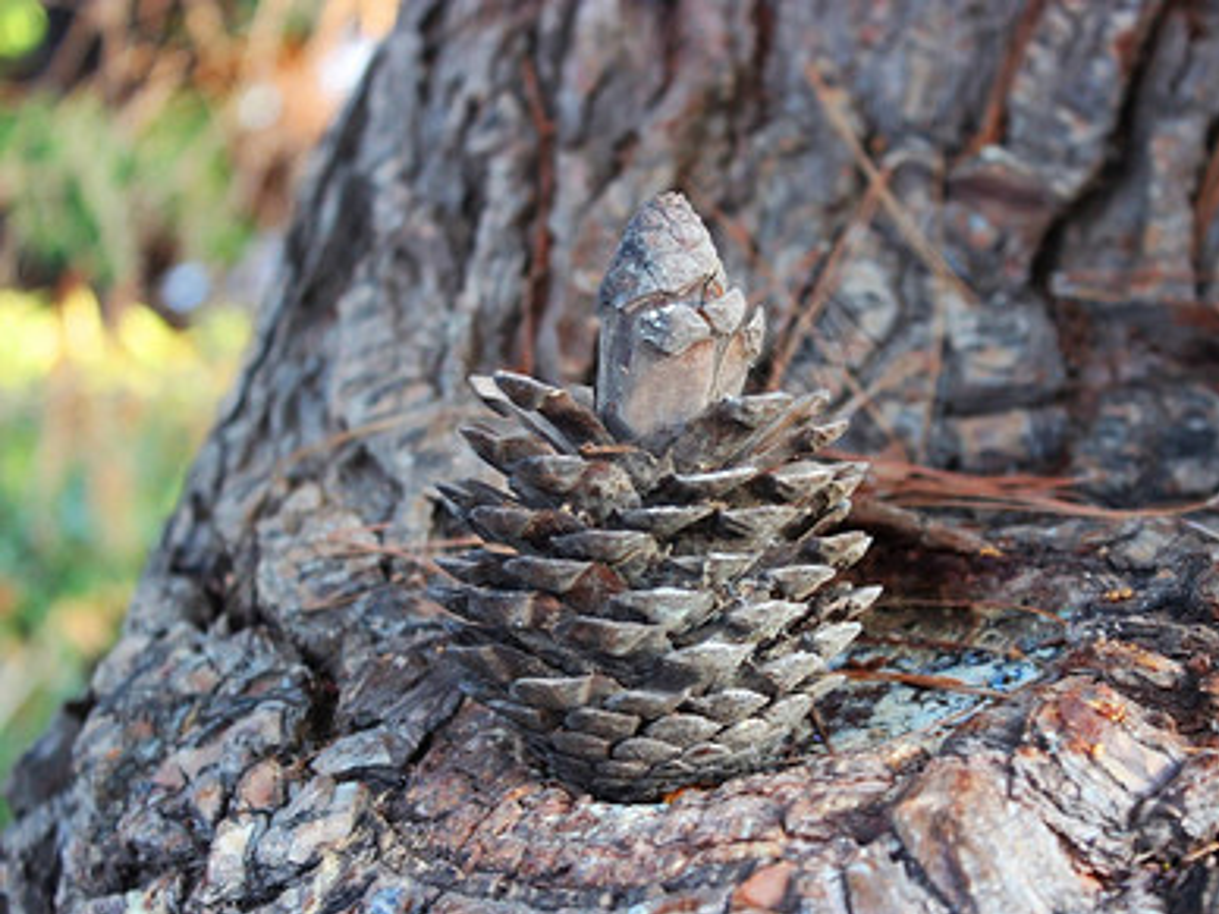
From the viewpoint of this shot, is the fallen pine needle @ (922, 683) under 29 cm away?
no
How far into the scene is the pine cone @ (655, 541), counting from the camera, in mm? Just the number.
333
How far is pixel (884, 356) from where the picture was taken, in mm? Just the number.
493
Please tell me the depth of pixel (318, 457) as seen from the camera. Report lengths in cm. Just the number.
46.9
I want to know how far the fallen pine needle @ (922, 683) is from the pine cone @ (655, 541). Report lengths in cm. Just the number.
6.4
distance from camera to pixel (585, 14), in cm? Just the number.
53.9
